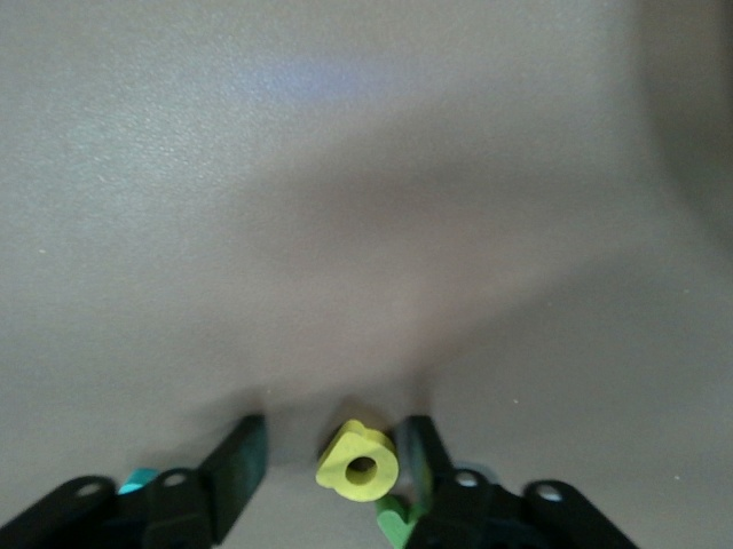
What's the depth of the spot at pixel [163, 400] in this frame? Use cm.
14.9 cm
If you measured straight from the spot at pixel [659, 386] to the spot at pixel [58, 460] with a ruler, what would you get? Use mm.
210 mm
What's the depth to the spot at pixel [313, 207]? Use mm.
134 mm
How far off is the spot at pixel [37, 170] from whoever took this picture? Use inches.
5.1 in
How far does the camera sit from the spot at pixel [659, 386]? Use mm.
150 mm
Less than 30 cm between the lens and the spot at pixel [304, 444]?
yes
